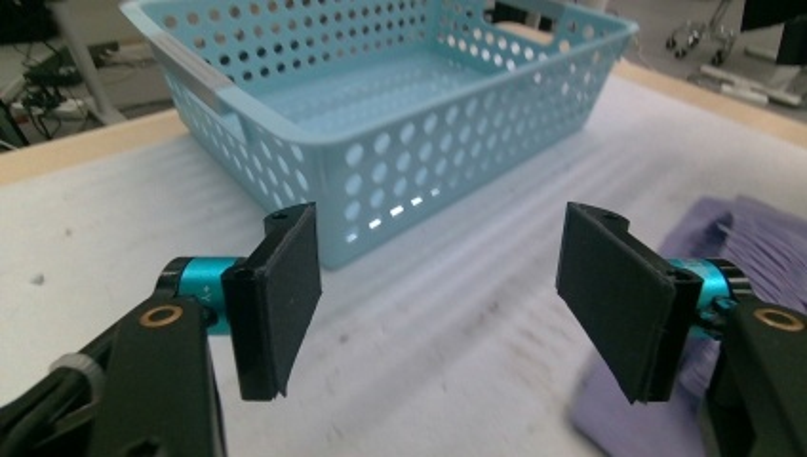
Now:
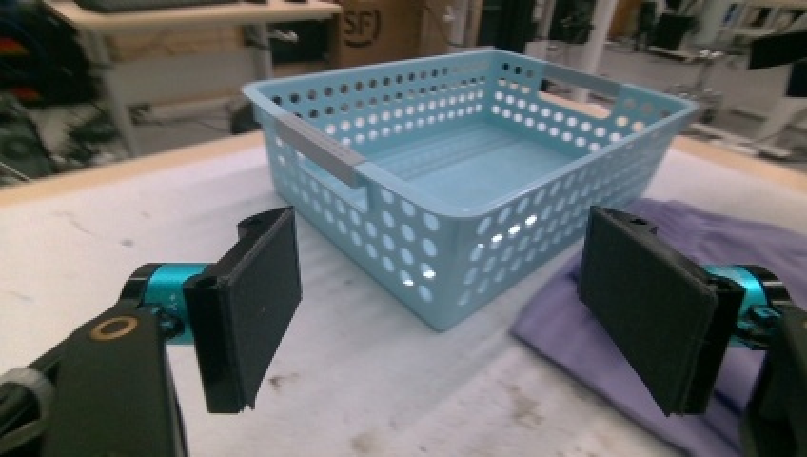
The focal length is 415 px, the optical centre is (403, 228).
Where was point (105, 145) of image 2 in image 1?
[68, 90]
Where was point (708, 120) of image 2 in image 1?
[720, 63]
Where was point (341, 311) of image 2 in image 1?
[334, 387]
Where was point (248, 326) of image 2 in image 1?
on the gripper
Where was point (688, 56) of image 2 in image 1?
out of view
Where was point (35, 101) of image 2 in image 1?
out of view
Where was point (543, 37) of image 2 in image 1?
out of view
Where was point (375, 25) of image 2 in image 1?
out of view
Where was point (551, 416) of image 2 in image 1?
out of view
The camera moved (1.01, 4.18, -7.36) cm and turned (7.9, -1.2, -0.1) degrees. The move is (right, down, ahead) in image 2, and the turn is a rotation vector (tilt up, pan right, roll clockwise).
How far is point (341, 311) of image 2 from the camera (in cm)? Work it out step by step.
Match in image 1: (334, 387)
Lens distortion: small
Corrected for the turn = (334, 387) rotated by (-7.9, 1.2, 0.1) degrees = (338, 456)
Shift in y = 456 − 311 = 145 px
Pixels from centre = 456 − 228 = 228 px
Depth = (focal length × move down − pixels from centre × move ahead) / shift = (415 × 4.18 − 228 × (-7.36)) / 145 = (1734.7 − (-1678.08)) / 145 = 3412.78 / 145 = 23.5 cm
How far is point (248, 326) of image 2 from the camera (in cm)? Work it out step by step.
Match in image 1: it moves with the camera, so can't triangulate
Estimated depth ≈ 7.7 cm
